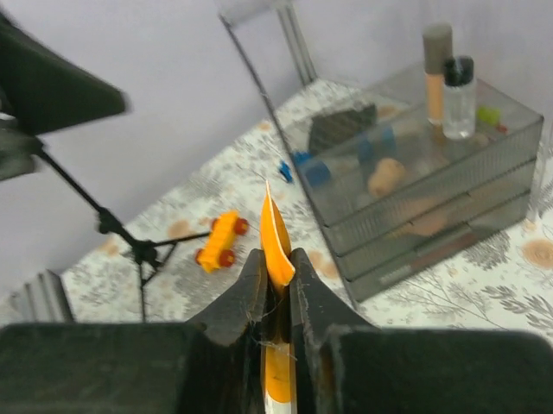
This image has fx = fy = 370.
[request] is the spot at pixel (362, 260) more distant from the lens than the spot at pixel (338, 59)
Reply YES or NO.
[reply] NO
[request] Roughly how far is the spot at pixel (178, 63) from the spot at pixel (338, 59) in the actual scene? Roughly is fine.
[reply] That's roughly 0.34 m.
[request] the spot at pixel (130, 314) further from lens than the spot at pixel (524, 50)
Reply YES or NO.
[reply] YES
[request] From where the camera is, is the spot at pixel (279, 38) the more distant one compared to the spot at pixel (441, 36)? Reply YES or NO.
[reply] YES
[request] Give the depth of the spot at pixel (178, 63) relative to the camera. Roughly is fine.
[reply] That's 0.74 m.
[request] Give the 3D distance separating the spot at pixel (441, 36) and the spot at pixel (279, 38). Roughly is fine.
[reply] Roughly 0.53 m in a straight line.
